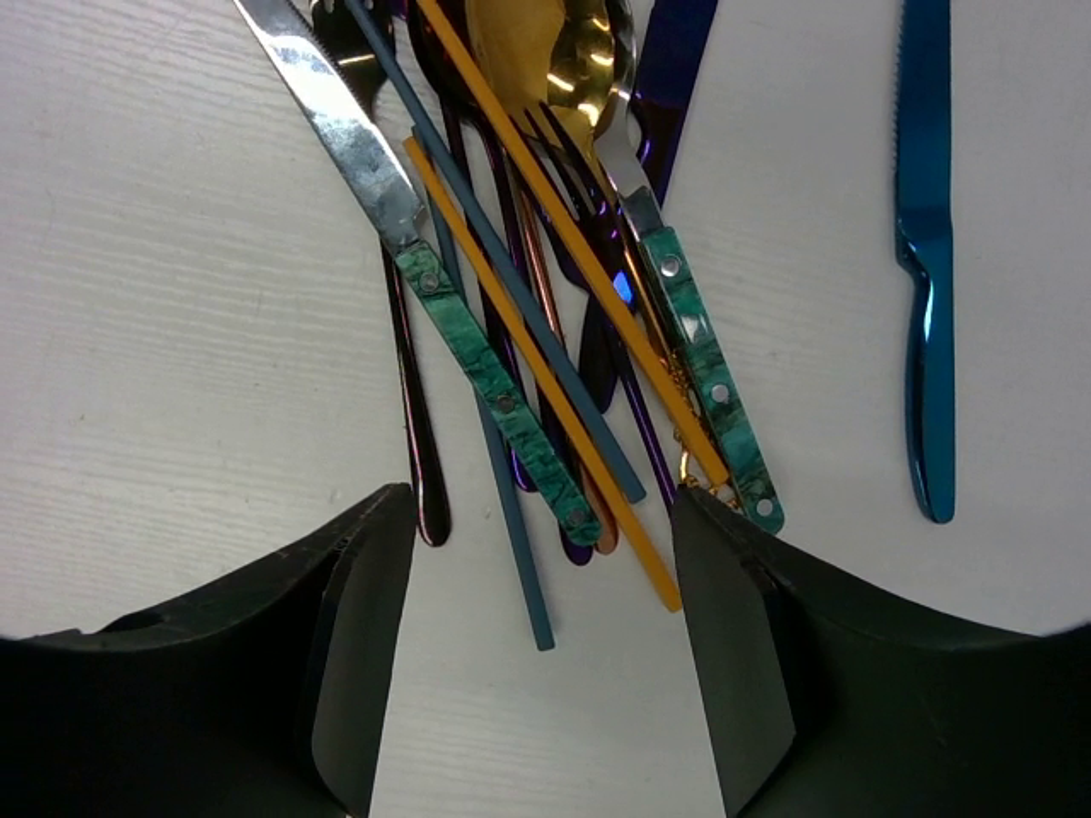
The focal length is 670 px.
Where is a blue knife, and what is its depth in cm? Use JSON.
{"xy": [921, 256], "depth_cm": 23.1}
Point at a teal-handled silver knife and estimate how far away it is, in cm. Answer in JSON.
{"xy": [469, 358], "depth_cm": 21.5}
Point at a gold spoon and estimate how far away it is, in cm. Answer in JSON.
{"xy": [546, 58], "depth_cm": 19.0}
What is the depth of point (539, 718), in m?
0.257
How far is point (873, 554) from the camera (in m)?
0.257
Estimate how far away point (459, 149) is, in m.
0.211
